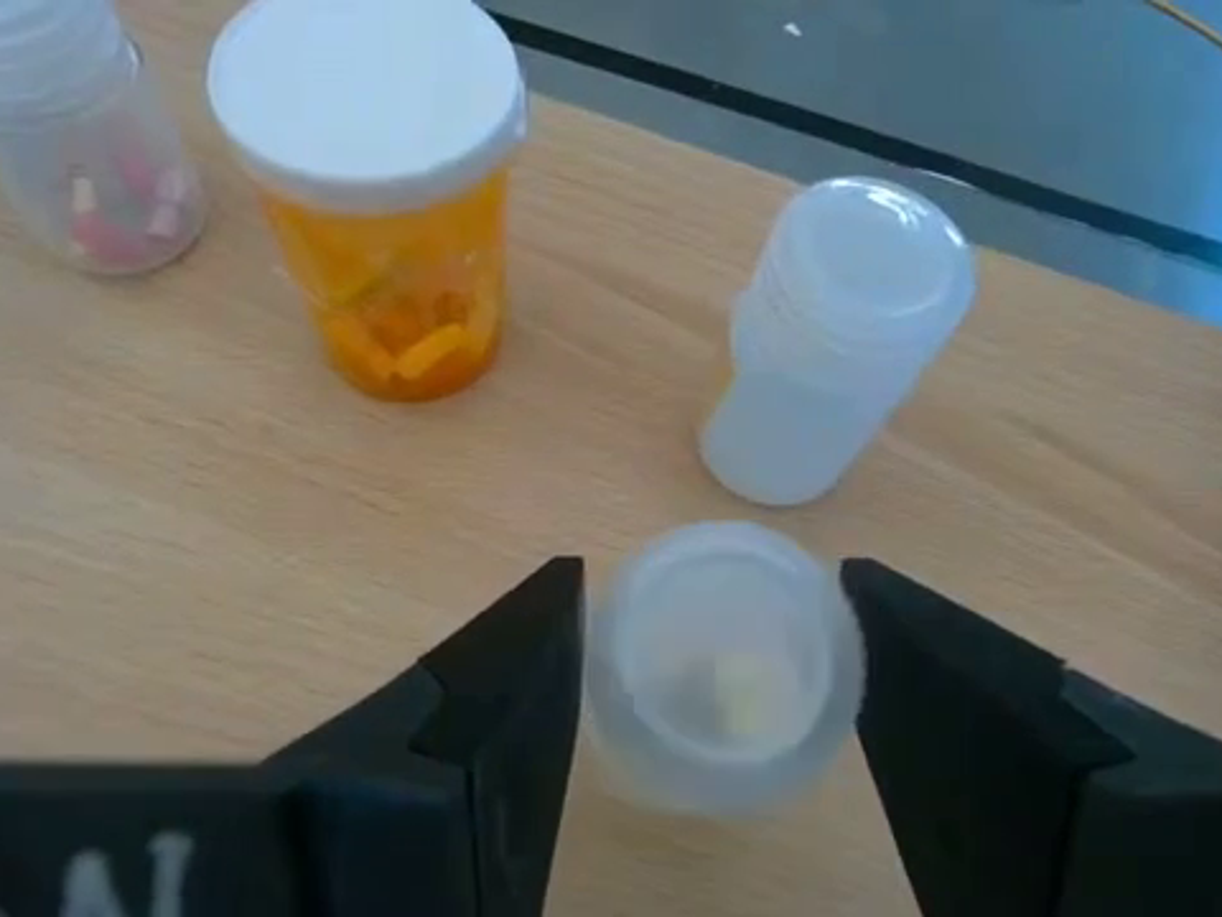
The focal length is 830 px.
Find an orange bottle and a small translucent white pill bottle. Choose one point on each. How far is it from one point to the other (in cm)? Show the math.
Orange bottle: pixel (375, 131), depth: about 11.7 cm
Small translucent white pill bottle: pixel (851, 306), depth: about 12.6 cm
Offset in the image plane: about 7.4 cm
Depth offset = 12.6 - 11.7 = 0.9 cm
Straight-line distance = sqrt(offset in the image plane^2 + depth offset^2) = sqrt(7.4^2 + 0.9^2) = 7.5 cm
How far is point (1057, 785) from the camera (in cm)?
6.1
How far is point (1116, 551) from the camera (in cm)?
17.4
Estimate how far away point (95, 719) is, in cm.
13.8
